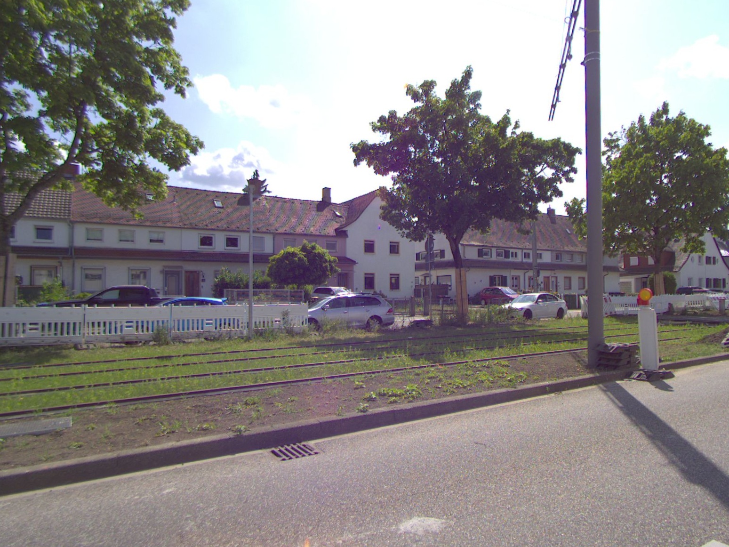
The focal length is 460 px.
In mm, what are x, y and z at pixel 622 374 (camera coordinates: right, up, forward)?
(4536, -1694, 8116)

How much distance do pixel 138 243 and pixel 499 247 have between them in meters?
33.0

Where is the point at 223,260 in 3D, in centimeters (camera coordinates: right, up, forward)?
(-980, 87, 3231)

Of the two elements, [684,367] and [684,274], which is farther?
[684,274]

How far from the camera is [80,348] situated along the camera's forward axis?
36.9 ft

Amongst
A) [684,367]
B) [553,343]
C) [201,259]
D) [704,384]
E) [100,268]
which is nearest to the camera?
[704,384]

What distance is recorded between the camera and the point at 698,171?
2692 centimetres

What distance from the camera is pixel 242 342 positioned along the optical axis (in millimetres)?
12559

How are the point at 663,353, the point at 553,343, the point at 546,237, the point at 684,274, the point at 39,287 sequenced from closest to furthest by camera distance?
the point at 663,353 < the point at 553,343 < the point at 39,287 < the point at 546,237 < the point at 684,274

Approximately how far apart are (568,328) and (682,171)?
15.3 metres

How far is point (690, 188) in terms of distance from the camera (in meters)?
26.6

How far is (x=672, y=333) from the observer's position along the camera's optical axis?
1420 cm

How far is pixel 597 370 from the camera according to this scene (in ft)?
26.1

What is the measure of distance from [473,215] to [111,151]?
13.1 metres

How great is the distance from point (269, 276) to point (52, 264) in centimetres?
1294

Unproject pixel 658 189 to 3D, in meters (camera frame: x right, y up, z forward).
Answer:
(16.11, 4.42, 25.45)

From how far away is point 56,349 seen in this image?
11.0m

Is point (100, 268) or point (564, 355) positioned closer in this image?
point (564, 355)

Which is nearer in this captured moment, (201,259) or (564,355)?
(564,355)

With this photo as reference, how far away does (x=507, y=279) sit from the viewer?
46.8 metres

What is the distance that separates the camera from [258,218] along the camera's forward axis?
1365 inches

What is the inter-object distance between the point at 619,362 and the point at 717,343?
14.9 ft

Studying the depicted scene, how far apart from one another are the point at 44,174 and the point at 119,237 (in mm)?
17638
